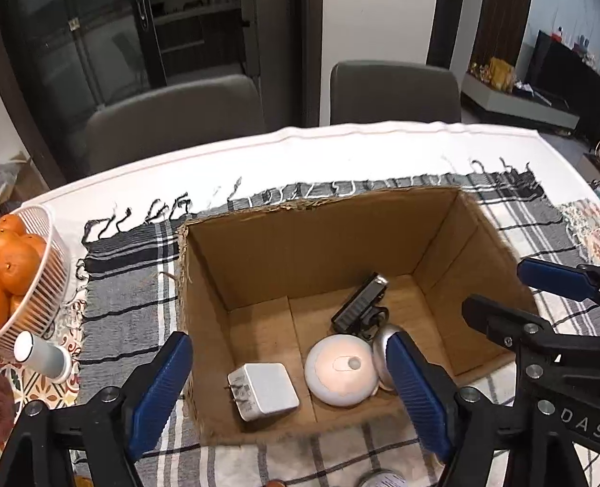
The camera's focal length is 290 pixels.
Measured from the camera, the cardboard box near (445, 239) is 26.1 cm away.
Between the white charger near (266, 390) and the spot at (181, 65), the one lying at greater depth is the spot at (181, 65).
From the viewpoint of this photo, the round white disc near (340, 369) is 24.0 cm away.
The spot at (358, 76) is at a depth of 56.5 cm.
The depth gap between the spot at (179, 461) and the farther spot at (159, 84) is 92.2 cm.
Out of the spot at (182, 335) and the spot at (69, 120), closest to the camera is the spot at (182, 335).
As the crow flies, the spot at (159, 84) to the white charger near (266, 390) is 142.3 cm.
